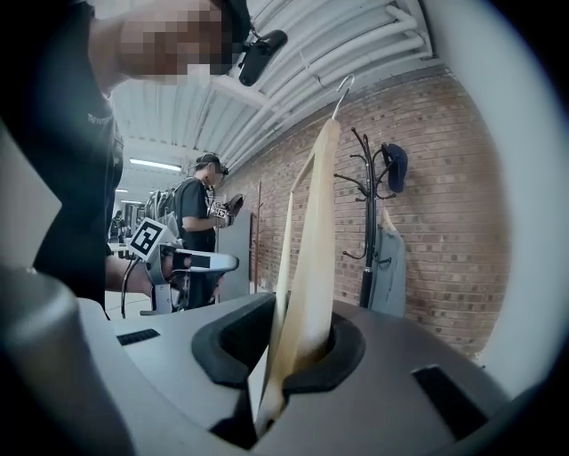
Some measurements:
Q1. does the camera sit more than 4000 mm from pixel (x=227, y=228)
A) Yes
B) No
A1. B

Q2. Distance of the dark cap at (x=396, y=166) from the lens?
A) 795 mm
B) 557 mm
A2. B

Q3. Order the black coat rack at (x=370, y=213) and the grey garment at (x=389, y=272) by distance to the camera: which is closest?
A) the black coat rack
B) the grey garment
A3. B

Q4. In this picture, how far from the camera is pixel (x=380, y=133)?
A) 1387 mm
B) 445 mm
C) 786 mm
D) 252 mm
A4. C

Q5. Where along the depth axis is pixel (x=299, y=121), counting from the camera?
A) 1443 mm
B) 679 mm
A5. A

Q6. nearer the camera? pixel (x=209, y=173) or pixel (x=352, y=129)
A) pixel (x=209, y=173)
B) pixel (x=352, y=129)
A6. B

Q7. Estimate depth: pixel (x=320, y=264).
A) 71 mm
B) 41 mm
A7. A

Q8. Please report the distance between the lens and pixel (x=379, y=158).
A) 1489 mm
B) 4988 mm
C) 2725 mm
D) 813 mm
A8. D

